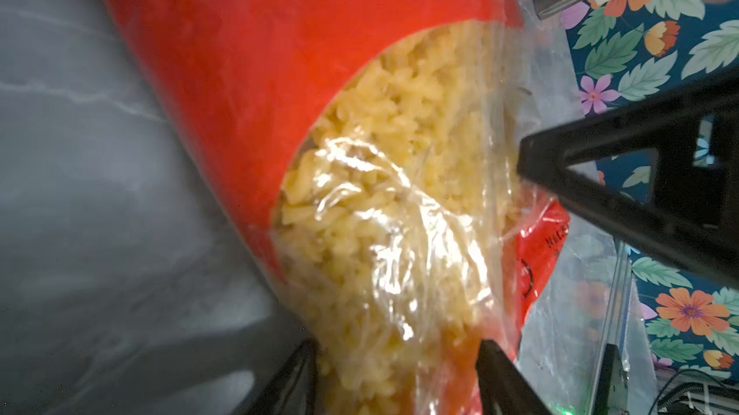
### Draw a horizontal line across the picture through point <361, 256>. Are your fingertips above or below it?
Below.

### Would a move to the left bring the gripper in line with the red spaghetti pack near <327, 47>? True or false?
True.

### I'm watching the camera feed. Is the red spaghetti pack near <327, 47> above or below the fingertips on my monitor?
Above.

